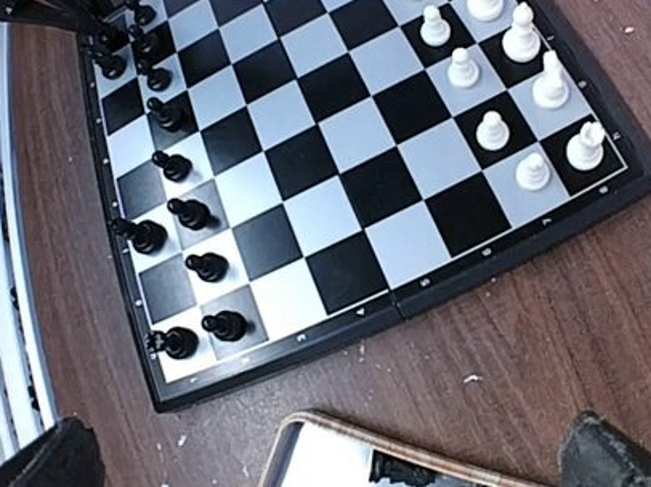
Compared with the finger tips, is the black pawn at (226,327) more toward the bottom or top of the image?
The black pawn at (226,327) is nearer the top of the image than the finger tips.
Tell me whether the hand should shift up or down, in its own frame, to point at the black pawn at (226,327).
You'd move down.
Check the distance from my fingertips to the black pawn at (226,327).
Distance is 172 mm.
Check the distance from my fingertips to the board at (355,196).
Distance is 181 mm.
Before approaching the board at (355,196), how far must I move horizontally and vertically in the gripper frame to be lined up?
It's 15 mm right and 35 mm down in the gripper's frame.
